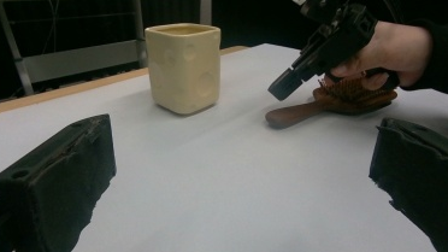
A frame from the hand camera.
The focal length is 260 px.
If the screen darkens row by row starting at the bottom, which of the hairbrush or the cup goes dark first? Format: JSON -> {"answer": "the hairbrush"}
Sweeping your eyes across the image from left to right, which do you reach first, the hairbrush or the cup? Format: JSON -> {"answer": "the cup"}
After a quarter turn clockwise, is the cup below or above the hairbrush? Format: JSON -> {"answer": "above"}
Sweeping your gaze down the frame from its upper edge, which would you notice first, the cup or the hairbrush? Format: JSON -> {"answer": "the cup"}
